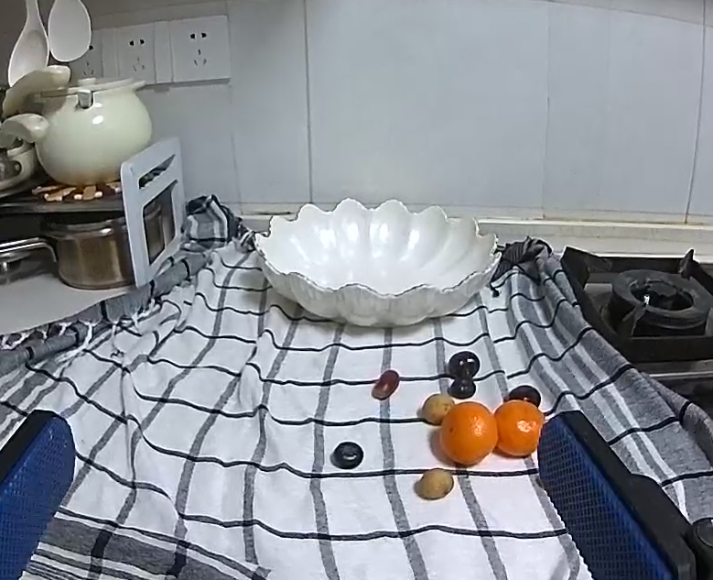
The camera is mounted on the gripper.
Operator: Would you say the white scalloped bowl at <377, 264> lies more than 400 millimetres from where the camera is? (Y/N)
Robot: Y
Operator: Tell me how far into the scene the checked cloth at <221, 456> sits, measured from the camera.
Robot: ~413 millimetres
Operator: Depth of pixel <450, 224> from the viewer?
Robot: ~731 millimetres
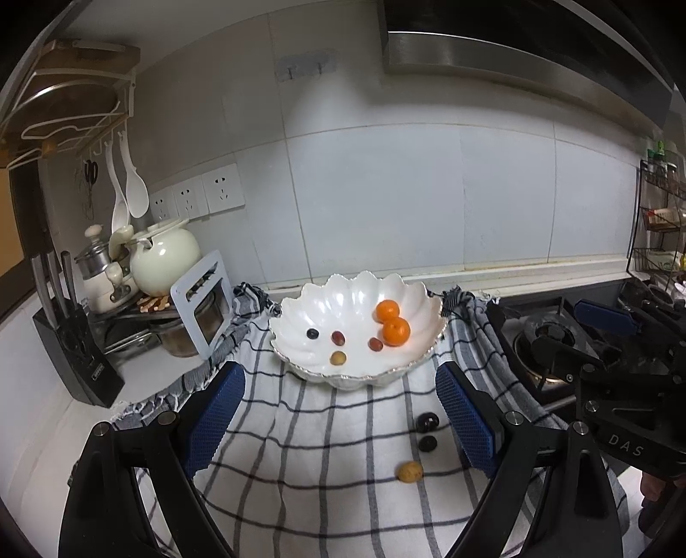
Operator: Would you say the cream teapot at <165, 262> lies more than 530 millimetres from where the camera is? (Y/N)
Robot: N
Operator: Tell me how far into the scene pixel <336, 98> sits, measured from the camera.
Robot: ~384 millimetres
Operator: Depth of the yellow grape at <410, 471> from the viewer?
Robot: ~221 millimetres
